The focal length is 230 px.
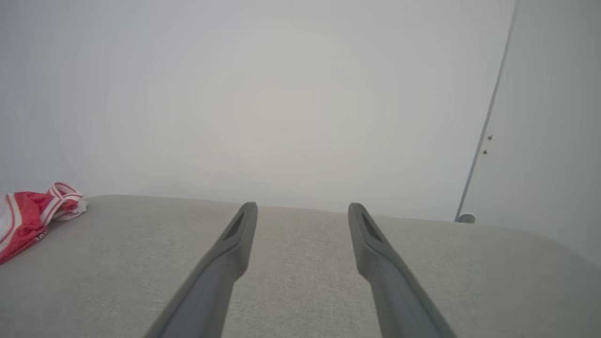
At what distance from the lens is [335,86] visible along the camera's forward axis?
1.715 ft

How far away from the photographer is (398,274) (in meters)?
0.07

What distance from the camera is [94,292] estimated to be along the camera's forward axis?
28.8cm

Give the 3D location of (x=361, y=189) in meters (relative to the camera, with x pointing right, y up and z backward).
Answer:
(0.161, -0.055, -0.606)

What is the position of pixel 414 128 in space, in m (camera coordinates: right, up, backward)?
(0.259, 0.090, -0.526)

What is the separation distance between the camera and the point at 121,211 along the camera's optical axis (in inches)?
19.29

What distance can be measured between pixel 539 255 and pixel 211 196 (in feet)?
2.43

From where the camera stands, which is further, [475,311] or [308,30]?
[308,30]

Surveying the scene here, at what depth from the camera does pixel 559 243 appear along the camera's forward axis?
38.9cm

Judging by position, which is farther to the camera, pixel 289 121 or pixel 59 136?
pixel 59 136

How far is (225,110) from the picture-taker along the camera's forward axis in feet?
1.95

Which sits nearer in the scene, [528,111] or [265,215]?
[265,215]

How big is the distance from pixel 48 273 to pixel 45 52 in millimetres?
680

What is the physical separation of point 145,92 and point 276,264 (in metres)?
0.59

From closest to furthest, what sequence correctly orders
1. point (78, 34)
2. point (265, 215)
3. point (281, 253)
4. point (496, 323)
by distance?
point (496, 323) < point (281, 253) < point (265, 215) < point (78, 34)

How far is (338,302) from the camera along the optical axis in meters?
0.27

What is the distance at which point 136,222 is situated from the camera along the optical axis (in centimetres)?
44.0

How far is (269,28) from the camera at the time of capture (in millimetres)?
502

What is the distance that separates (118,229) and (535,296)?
64.4cm

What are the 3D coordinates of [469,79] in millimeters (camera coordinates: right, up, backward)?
(348, 183, -468)

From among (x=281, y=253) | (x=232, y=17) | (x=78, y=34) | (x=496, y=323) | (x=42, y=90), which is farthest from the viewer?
(x=42, y=90)

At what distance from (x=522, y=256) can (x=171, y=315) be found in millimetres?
482

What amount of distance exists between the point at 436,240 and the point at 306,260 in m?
0.22
